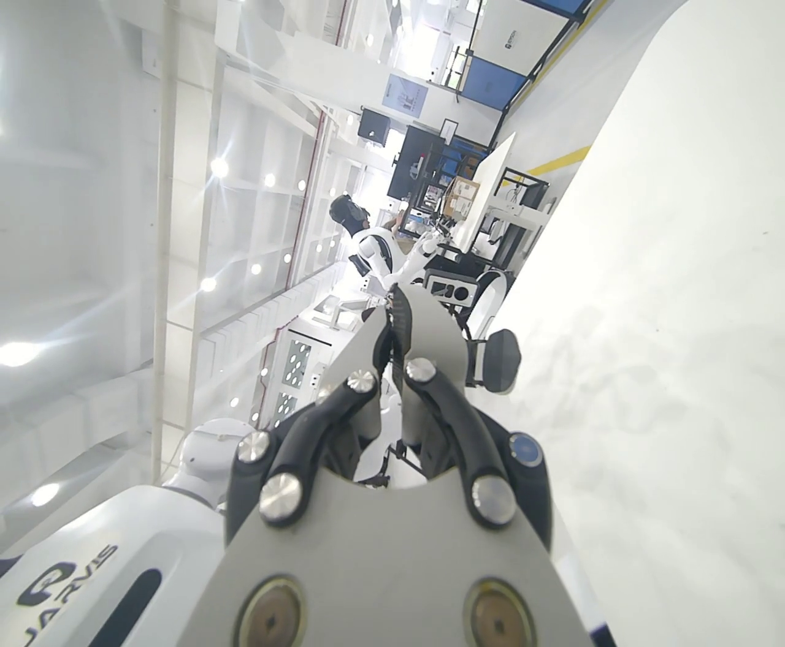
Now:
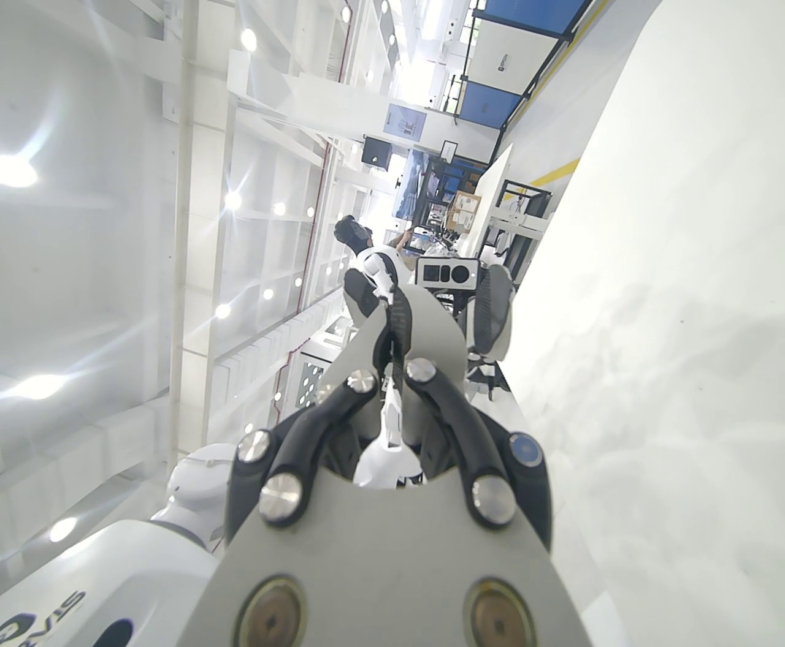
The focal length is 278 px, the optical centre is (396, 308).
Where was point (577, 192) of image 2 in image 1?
[577, 195]
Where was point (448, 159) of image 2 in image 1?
[447, 139]
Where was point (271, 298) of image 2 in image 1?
[259, 273]
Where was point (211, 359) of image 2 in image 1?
[197, 332]
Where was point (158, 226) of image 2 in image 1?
[139, 190]
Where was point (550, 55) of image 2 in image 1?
[559, 35]
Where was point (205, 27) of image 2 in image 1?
out of view
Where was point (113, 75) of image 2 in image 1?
[89, 19]
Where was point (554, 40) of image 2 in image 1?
[565, 20]
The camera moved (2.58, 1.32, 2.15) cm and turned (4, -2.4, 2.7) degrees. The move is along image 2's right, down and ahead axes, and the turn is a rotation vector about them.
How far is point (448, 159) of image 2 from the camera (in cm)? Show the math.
Match in image 1: (447, 139)
Lens distortion: small
Corrected for the turn = (447, 139) rotated by (-4, 2.4, -2.7) degrees = (450, 161)
Disparity in x = 450 - 448 = 2 px, too small to triangulate
Depth by eye ≈ 373.6 cm
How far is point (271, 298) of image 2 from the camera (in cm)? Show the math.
Match in image 1: (259, 273)
Lens distortion: small
Corrected for the turn = (259, 273) rotated by (-4, 2.4, -2.7) degrees = (273, 299)
Disparity in x = 273 - 271 = 2 px, too small to triangulate
Depth by eye ≈ 618.4 cm
